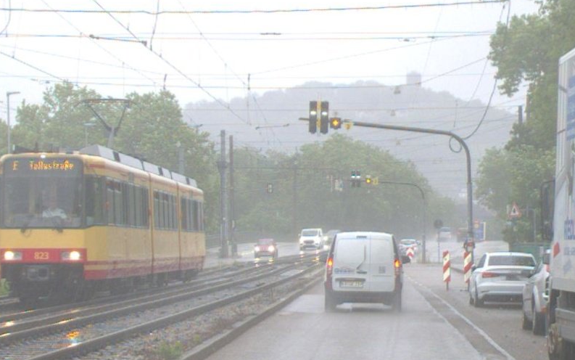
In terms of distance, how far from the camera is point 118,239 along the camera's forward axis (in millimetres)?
58226

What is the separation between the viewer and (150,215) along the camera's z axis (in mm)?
64150

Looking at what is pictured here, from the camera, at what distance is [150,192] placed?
64133 mm

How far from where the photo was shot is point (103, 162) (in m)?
58.0

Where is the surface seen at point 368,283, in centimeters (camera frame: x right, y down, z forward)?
(179, 227, 5498)

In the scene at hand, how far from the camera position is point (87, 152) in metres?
58.0

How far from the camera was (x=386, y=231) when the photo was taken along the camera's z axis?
5523 cm

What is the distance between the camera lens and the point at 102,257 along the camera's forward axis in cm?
5769

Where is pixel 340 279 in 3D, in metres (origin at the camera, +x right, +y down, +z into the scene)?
(1.18, 2.17, 55.00)

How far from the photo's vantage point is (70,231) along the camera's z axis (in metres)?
57.6

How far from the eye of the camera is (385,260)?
180 ft

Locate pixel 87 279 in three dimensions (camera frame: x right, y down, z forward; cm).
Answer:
(-478, 236, 5957)
